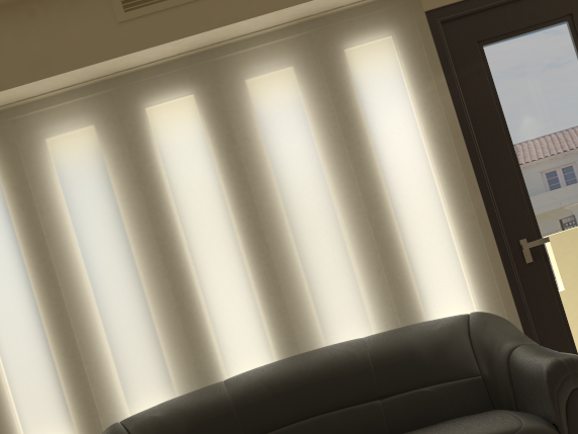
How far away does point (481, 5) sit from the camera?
194 inches

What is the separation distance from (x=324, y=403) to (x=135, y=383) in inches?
41.2

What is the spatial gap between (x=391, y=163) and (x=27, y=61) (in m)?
1.92

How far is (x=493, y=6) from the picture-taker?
4934 mm

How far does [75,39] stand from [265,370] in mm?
1888

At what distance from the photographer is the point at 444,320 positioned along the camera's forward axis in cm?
449

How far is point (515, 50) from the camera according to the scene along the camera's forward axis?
4.97 metres

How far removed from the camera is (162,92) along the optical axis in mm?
4793

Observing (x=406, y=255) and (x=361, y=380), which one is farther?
(x=406, y=255)

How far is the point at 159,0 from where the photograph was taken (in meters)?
4.77

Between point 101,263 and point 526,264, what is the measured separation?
2267 mm

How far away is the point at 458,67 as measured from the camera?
16.1 ft

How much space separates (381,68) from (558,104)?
995 mm

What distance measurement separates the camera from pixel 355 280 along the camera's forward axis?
15.5 feet

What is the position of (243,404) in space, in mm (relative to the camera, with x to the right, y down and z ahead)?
(-221, 897, 4249)

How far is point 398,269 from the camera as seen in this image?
475cm

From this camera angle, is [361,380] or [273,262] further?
[273,262]

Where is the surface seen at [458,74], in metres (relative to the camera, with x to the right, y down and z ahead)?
(0.91, -0.76, 4.91)

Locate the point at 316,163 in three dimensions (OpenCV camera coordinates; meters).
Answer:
(0.15, -0.28, 4.79)

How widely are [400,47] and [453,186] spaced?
0.80 metres
